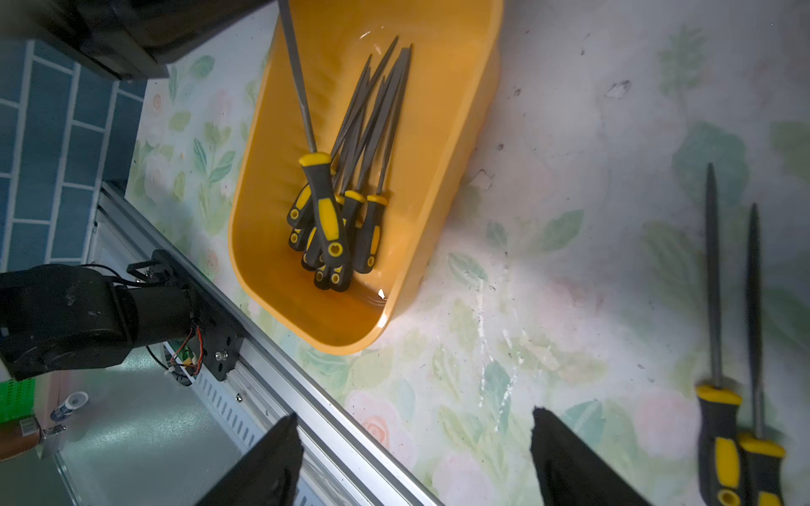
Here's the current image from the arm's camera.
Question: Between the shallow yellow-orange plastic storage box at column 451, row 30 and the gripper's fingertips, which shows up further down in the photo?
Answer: The gripper's fingertips are further down in the photo.

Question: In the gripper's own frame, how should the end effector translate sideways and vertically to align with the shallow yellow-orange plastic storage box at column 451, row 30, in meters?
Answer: The alignment correction needed for the shallow yellow-orange plastic storage box at column 451, row 30 in the gripper's frame is 0.032 m to the right and 0.136 m up.

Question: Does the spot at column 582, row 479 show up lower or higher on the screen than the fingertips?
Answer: In the frame, the spot at column 582, row 479 appears lower than the fingertips.

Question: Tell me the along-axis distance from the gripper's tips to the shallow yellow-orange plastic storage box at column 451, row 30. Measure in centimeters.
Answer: Estimated 20.3 cm.

